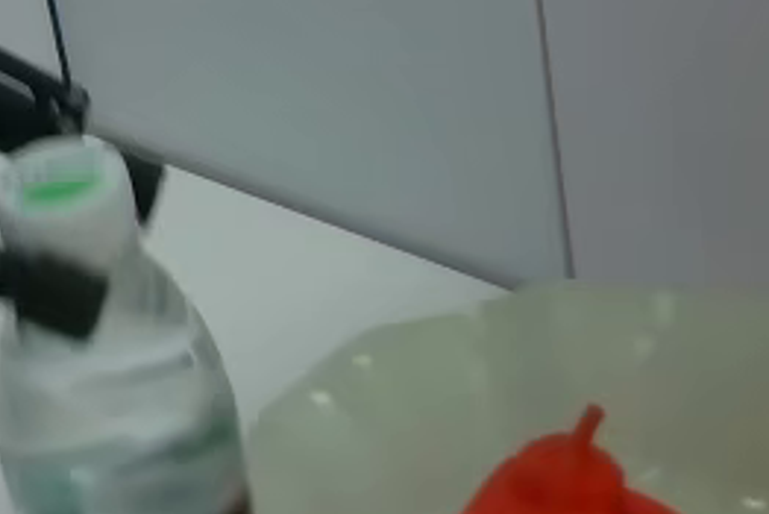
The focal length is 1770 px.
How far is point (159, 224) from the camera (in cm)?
89.3
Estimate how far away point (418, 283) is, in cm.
78.0
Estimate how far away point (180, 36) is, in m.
0.929
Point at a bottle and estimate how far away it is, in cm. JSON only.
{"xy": [115, 424], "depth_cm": 46.3}
